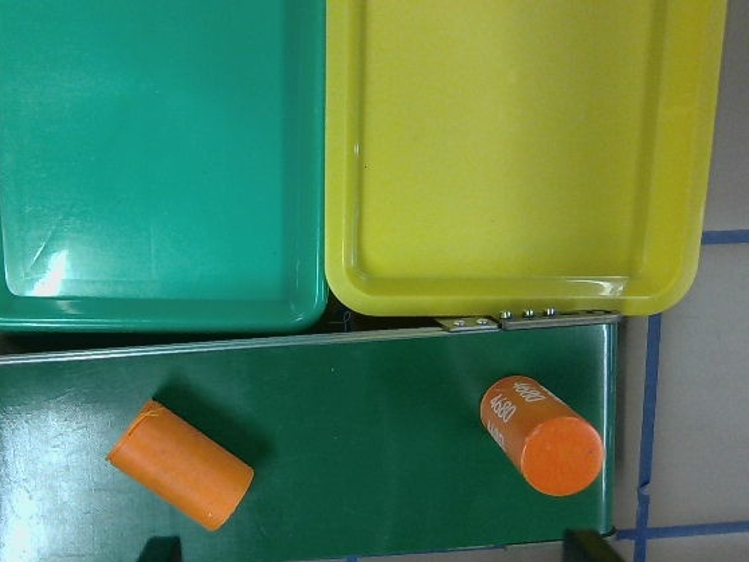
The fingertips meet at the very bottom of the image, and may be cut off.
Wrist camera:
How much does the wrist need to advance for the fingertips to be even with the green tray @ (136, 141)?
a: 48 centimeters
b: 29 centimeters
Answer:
b
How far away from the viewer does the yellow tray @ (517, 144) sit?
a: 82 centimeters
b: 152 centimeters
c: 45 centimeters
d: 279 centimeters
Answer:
c
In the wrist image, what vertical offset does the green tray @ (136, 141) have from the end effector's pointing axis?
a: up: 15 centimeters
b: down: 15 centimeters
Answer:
a
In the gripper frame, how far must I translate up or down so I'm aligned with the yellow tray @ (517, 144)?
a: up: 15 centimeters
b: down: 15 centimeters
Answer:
a
